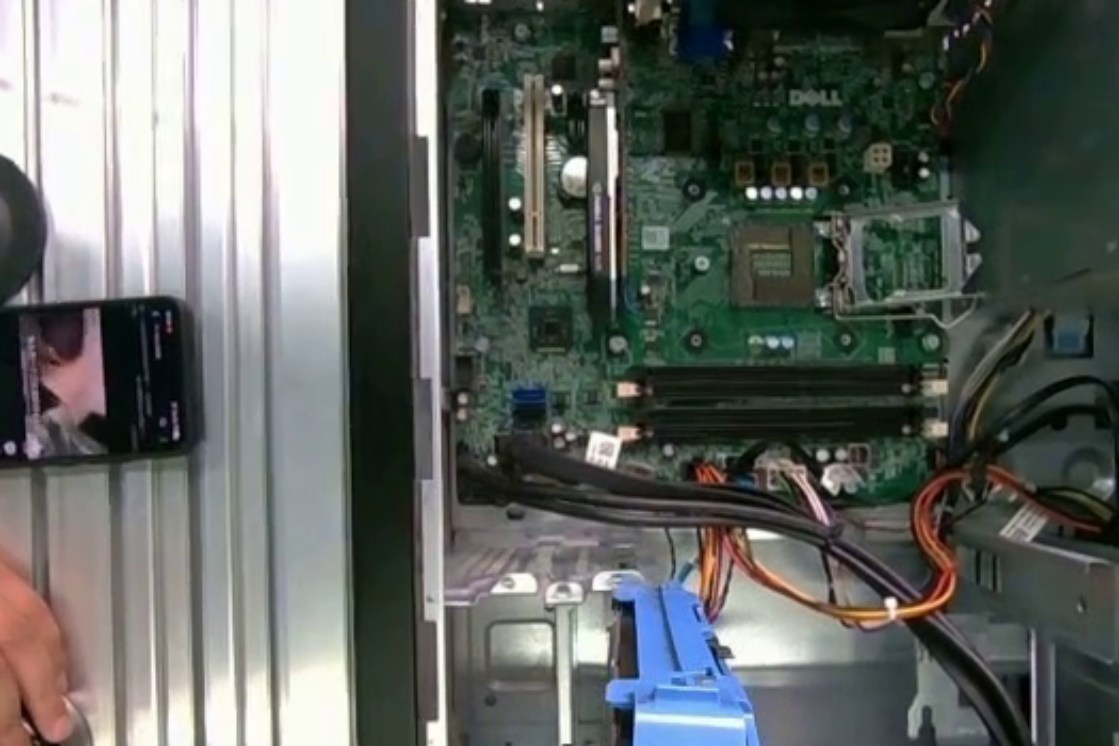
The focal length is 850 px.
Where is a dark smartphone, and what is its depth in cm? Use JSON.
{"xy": [71, 382], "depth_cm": 41.4}
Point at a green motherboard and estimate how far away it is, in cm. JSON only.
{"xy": [772, 154], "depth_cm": 41.9}
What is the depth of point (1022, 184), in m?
0.357
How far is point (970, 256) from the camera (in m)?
0.396
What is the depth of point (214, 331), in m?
0.428
